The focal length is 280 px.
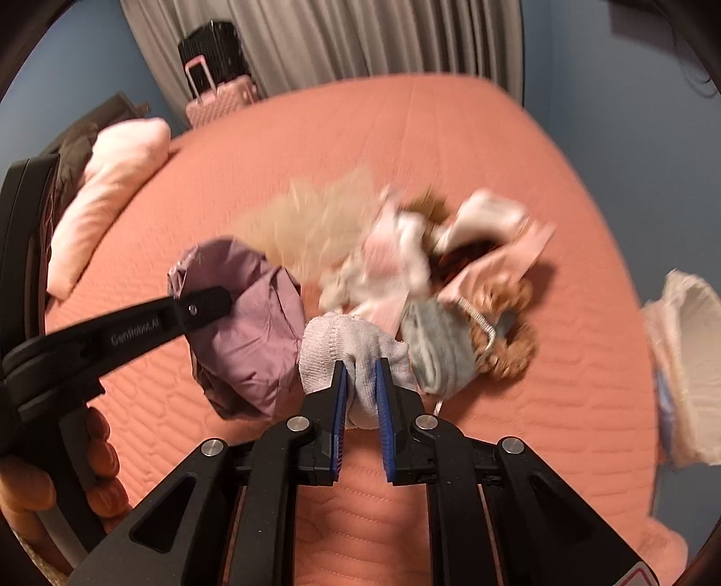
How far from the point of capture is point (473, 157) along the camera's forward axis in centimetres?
34.2

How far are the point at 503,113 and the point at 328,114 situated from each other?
42.7 centimetres

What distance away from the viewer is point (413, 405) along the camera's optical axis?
8.9 centimetres

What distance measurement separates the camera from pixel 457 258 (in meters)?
0.205

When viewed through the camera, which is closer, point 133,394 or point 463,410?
point 463,410

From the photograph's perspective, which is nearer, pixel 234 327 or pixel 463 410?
pixel 234 327

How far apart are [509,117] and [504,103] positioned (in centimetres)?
14.2

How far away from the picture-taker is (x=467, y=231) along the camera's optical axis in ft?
0.615

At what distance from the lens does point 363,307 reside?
20.2 cm

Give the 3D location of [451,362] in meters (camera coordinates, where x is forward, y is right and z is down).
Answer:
(0.148, 0.051, 0.034)

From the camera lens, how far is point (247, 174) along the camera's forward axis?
1.485 ft

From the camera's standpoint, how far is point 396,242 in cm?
19.3

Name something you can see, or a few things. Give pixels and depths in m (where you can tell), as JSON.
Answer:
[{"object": "pale pink pillow", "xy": [108, 189]}, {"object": "grey-blue cloth", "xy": [437, 347], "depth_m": 0.151}, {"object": "pink suitcase", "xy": [220, 102], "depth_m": 1.138}, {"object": "white basket", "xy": [685, 370]}]

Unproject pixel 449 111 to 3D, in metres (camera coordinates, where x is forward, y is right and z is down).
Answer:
(0.481, 0.192, -0.415)

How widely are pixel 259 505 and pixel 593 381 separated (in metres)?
0.226

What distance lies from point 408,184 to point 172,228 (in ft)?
1.331

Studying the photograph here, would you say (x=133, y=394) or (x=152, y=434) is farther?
(x=133, y=394)

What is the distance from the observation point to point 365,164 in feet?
1.221
